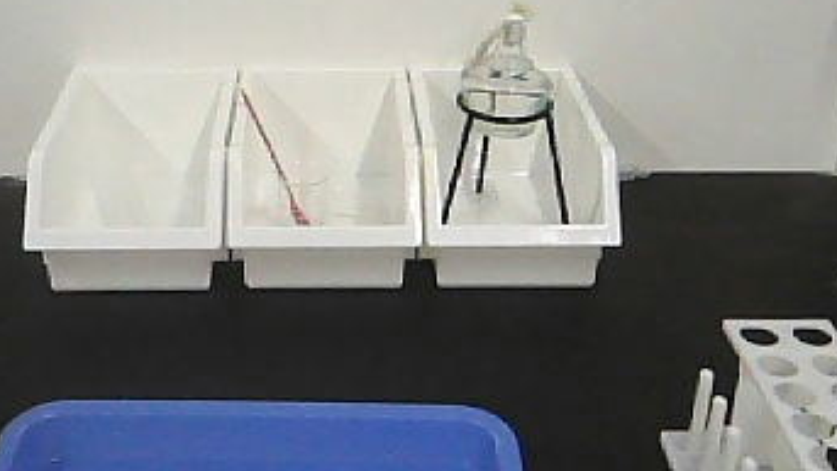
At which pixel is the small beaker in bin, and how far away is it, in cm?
(296, 196), 106.1 cm
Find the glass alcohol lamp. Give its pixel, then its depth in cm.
(503, 91), 104.1 cm
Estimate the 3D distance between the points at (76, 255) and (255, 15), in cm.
28.8
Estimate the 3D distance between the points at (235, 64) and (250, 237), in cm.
23.1
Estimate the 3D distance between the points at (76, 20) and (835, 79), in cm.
71.7
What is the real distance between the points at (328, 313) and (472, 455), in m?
0.21
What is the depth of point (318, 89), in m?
1.12
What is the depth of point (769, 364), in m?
0.75
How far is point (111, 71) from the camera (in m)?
1.11
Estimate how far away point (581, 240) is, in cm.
94.3
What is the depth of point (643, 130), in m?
1.15
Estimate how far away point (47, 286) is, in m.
0.97
